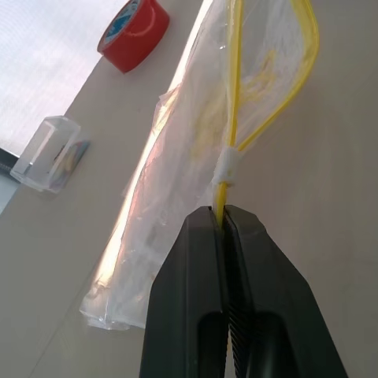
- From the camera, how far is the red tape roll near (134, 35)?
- 42.1 cm, roughly.
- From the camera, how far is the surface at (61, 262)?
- 31.2 cm, roughly.
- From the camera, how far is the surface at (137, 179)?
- 27.6 cm, roughly.
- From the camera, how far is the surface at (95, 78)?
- 57.9 cm, roughly.
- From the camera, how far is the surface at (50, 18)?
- 73.8 cm, roughly.
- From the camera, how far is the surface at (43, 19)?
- 73.0 cm, roughly.
